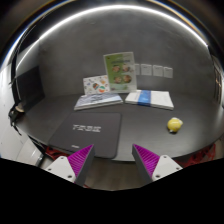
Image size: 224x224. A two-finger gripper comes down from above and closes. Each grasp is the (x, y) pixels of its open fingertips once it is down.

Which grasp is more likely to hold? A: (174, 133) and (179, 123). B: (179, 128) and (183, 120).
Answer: A

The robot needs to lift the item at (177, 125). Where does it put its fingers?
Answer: [[165, 122], [181, 129]]

